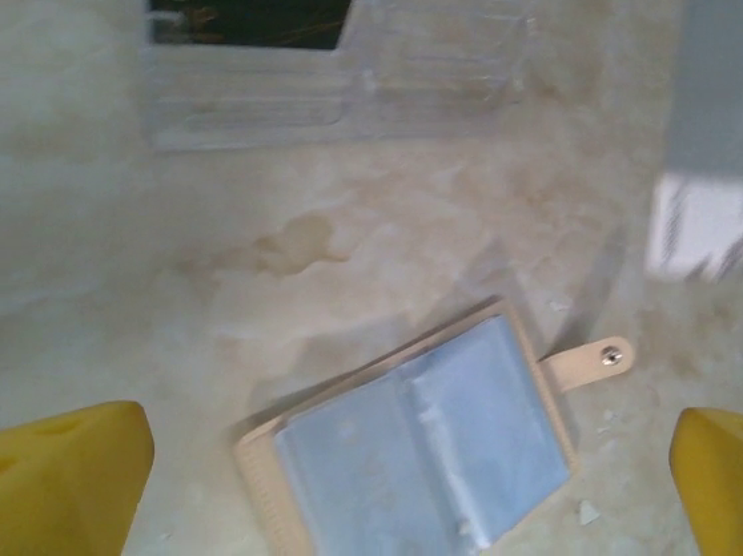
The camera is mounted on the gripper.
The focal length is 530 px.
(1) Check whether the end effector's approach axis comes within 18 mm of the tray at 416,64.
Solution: no
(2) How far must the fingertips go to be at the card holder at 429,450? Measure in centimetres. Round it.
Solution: about 16 cm
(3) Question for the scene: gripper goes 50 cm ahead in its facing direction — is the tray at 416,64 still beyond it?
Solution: no
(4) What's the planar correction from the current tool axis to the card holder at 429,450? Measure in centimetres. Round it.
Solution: right: 1 cm and down: 12 cm
